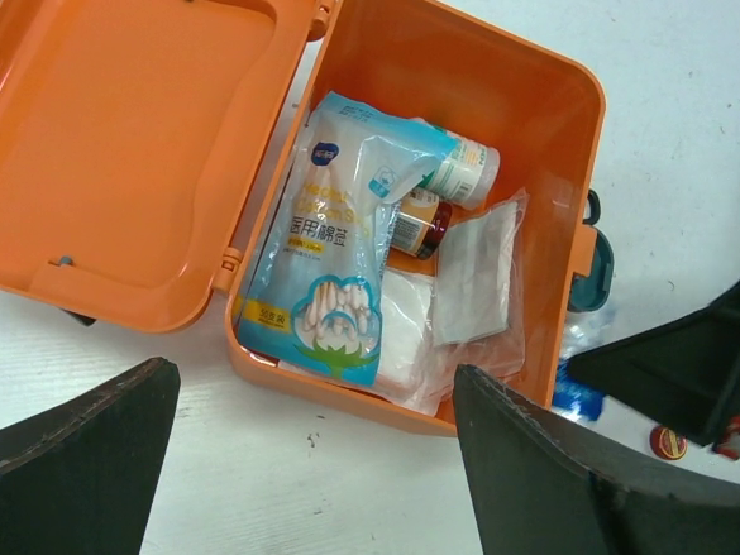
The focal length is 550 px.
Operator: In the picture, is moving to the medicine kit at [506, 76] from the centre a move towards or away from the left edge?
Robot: away from
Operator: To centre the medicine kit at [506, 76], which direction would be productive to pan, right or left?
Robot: right
